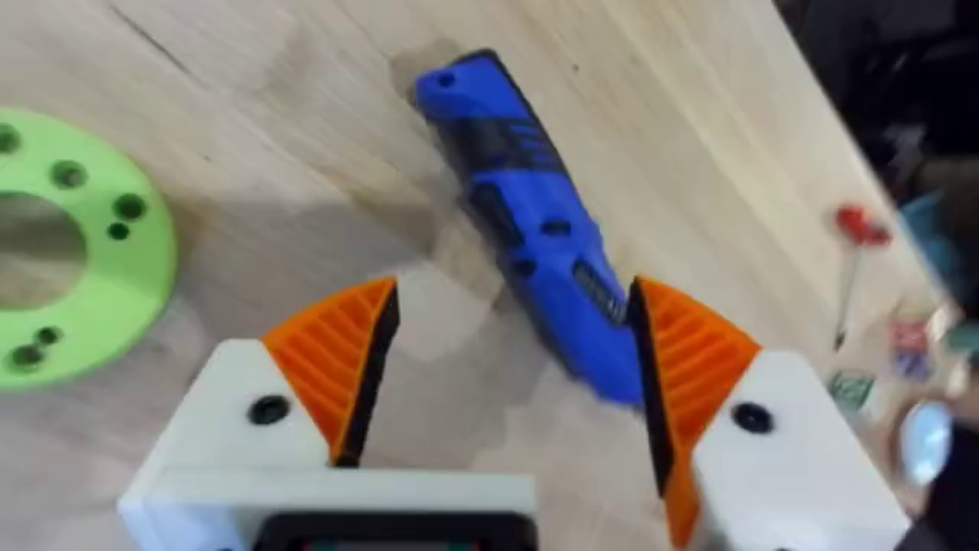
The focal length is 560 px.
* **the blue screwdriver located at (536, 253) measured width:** 4.9 cm
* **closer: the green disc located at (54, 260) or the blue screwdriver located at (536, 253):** the green disc
